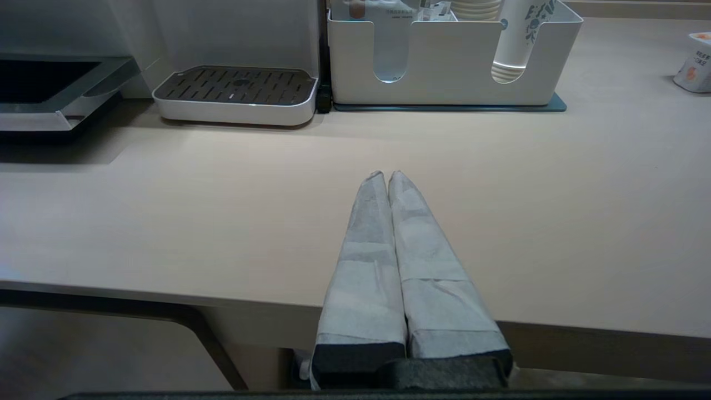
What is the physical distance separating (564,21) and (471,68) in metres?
0.112

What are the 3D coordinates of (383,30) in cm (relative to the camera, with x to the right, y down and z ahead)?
(2.9, -19.5, 40.1)

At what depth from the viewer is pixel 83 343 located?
34.1 centimetres

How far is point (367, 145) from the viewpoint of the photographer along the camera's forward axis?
0.404 m

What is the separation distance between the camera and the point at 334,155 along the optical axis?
39.0cm

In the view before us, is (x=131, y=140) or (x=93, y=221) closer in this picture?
(x=93, y=221)

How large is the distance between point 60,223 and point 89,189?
45 millimetres

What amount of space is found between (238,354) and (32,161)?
30.3cm

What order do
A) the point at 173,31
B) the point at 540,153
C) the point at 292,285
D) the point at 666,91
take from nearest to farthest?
the point at 292,285
the point at 540,153
the point at 173,31
the point at 666,91

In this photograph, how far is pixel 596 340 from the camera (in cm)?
26.0

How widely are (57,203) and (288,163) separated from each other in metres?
0.219

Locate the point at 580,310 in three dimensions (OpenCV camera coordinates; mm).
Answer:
(162, 77, 260)

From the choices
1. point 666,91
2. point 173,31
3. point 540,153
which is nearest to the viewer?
point 540,153

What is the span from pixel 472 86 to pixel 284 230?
0.294 m

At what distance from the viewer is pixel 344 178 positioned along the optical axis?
1.189 feet

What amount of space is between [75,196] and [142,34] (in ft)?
0.691

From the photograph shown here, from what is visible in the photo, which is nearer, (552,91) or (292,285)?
(292,285)

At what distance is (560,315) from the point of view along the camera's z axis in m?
0.257

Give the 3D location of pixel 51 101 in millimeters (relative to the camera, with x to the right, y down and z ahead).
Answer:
(-299, -101, 349)

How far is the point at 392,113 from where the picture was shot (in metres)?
0.453

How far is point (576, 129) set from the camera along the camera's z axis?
43.1 cm

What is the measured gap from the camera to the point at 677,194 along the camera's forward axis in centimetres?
34.9

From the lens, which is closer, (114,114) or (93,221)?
(93,221)
